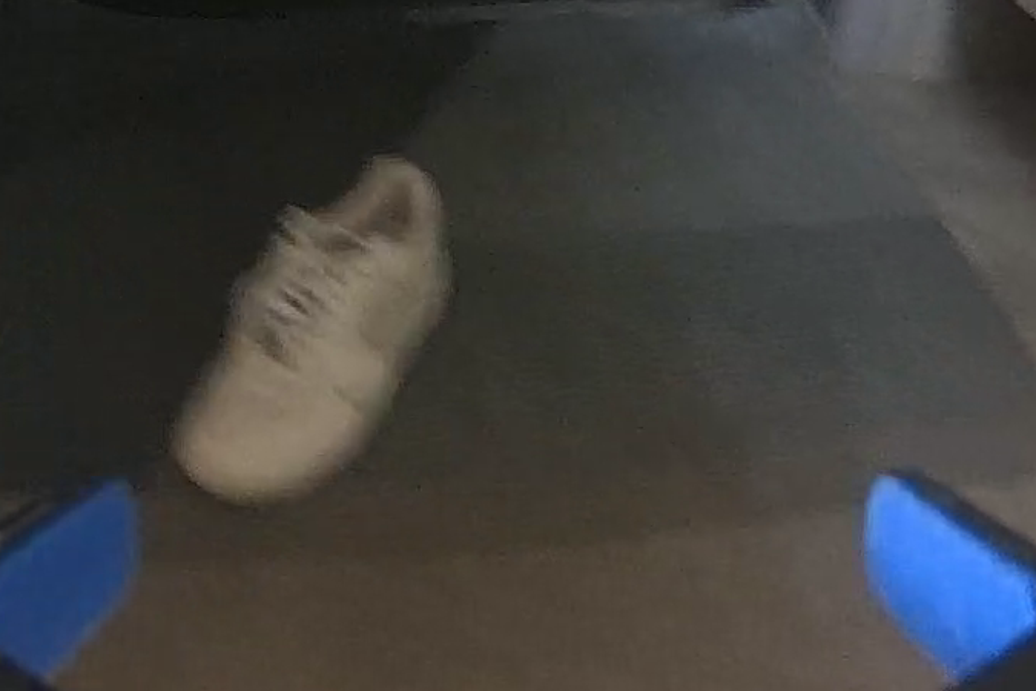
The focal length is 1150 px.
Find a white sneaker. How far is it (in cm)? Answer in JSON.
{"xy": [346, 289], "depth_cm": 76.6}
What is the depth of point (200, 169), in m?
1.006
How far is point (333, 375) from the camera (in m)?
0.754
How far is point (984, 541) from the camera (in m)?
0.106
